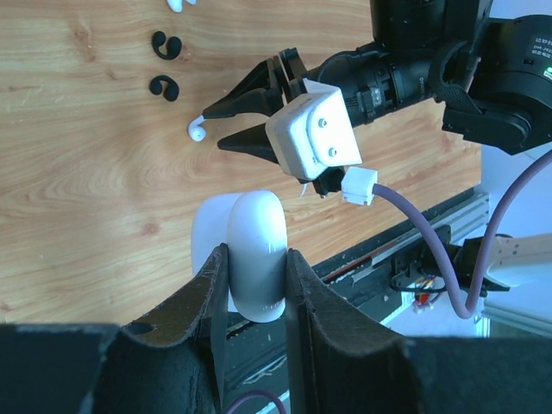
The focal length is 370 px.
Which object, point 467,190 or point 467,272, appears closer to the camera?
point 467,272

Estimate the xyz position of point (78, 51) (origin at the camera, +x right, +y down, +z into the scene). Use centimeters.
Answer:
(-16.2, -12.7, 29.8)

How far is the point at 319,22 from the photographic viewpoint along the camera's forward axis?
0.472 m

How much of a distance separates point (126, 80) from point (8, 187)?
131mm

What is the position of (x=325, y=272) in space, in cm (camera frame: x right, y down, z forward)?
(7.0, 9.3, 53.6)

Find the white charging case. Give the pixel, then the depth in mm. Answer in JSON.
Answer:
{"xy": [257, 228], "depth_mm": 134}

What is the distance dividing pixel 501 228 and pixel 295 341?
0.942 metres

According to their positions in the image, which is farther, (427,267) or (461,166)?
(461,166)

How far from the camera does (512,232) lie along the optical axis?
2.875ft

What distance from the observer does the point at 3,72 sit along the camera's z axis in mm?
266

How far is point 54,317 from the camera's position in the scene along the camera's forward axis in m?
0.306

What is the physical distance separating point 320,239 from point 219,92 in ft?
0.790

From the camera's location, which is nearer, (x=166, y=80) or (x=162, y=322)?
(x=162, y=322)

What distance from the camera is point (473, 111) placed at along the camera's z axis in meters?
0.255

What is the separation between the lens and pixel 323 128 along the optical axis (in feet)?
0.715

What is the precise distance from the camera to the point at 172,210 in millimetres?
368

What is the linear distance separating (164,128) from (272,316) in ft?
0.864

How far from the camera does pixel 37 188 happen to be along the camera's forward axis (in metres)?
0.288
